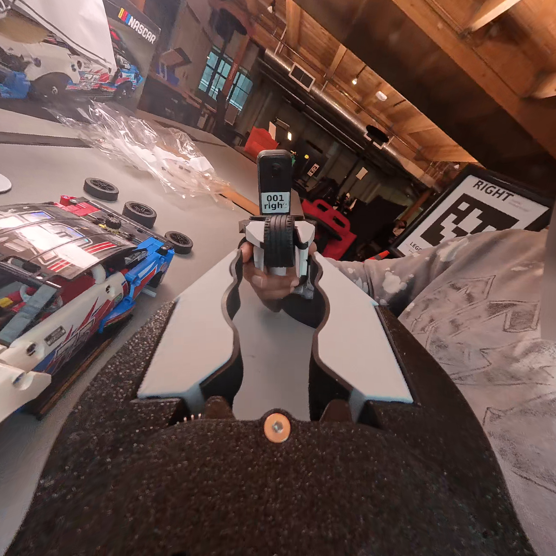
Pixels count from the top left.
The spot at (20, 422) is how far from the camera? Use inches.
Approx. 5.3 in
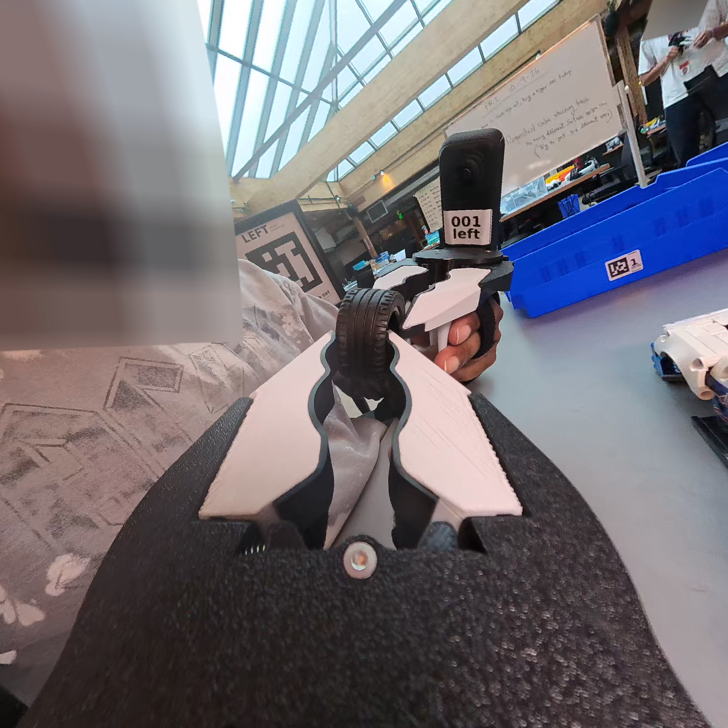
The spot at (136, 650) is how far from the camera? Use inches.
Approx. 1.7 in
